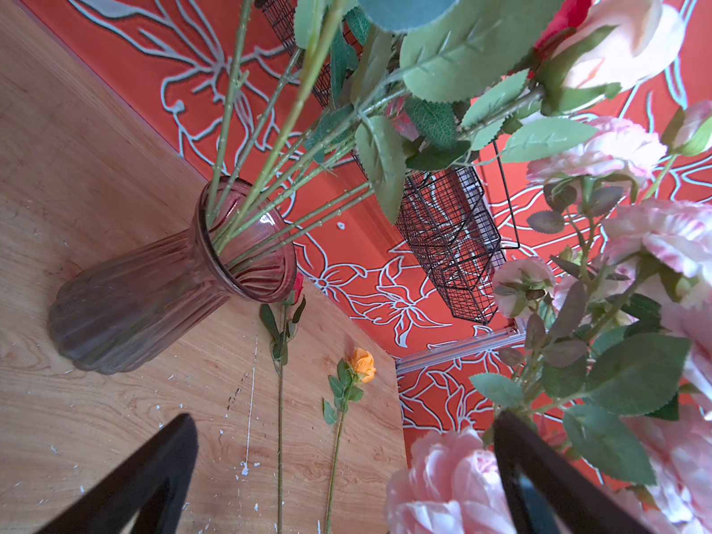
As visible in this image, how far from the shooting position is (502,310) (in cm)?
40.2

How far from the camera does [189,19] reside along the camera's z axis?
372mm

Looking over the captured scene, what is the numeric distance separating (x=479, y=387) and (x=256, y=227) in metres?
0.208

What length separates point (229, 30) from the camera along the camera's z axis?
38.3cm

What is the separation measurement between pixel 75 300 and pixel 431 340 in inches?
34.42

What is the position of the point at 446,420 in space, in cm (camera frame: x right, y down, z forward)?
(25.8, 41.2, 89.2)

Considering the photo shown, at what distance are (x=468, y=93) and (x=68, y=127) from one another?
0.441 meters

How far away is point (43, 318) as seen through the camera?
0.261 m

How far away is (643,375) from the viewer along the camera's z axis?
0.166 m

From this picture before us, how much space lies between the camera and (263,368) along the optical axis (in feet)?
1.562

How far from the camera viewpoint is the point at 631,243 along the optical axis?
19.9 cm

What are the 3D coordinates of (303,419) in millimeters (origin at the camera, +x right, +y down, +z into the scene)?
(-91, 243, 518)

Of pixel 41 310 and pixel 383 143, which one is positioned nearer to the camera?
pixel 383 143

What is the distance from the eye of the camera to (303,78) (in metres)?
0.088

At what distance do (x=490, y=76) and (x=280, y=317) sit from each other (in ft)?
1.625

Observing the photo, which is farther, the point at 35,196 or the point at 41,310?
the point at 35,196

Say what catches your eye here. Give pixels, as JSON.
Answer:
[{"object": "red bud", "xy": [299, 285]}]

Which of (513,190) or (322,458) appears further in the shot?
(513,190)
